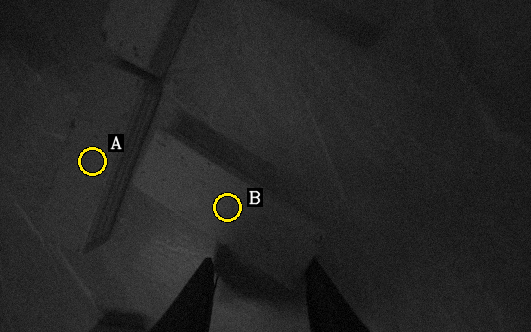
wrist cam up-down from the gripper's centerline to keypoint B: 0.033 m up.
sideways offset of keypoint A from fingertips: 0.082 m to the left.
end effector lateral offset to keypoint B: 0.015 m to the left.
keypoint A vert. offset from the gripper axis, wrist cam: 0.048 m up.
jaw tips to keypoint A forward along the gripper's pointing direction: 0.017 m.
